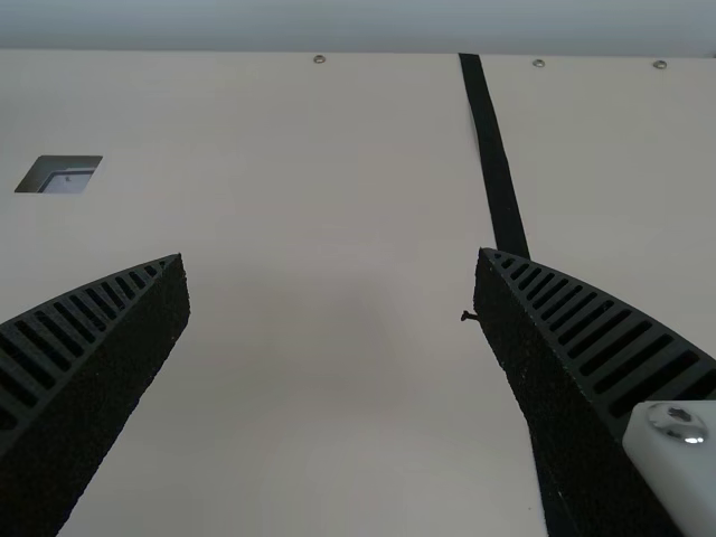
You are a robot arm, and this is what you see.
(1) So is the spot at pixel x=427, y=345 further from the camera than 200 mm, would you say? Format: JSON
Solution: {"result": true}
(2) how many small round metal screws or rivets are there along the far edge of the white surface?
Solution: there are three of them along the far edge.
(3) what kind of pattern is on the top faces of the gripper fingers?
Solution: they have a row of parallel slots, like a grille.
(4) I'd like to know which is nearer the camera: the point @ x=495, y=167 or the spot at pixel x=199, y=250. Format: JSON
Solution: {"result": "spot at pixel x=199, y=250"}
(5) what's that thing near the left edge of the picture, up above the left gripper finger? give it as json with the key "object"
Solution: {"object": "a cutout hole in the white surface"}
